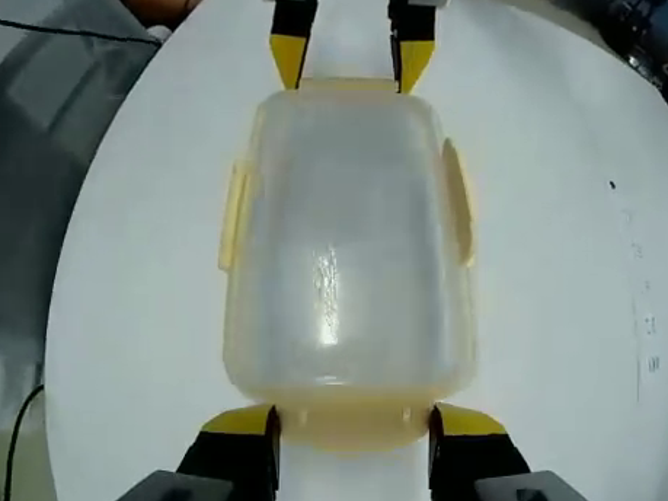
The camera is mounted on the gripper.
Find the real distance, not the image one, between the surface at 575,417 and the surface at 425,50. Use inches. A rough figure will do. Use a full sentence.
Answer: Between the surface at 575,417 and the surface at 425,50, the distance is 11 inches.
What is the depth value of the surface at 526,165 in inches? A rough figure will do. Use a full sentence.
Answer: Seen from the camera, the surface at 526,165 lies at a depth of 10 inches.
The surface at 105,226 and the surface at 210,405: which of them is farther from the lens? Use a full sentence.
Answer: Of the surface at 105,226 and the surface at 210,405, the camera is farther from the surface at 105,226.
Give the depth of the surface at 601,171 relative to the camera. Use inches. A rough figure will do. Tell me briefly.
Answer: The surface at 601,171 is at a depth of 10 inches.
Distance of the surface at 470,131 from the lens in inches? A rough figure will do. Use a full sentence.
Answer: Measured from the camera, the surface at 470,131 is 10 inches away.
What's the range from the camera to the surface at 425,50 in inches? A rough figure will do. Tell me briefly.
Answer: The surface at 425,50 sits 6 inches from the camera.
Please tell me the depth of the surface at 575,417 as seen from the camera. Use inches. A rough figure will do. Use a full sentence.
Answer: The camera sees the surface at 575,417 at a depth of 6 inches.
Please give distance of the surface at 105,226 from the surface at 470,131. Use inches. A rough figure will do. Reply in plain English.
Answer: Straight-line distance, the surface at 105,226 to the surface at 470,131: 14 inches.
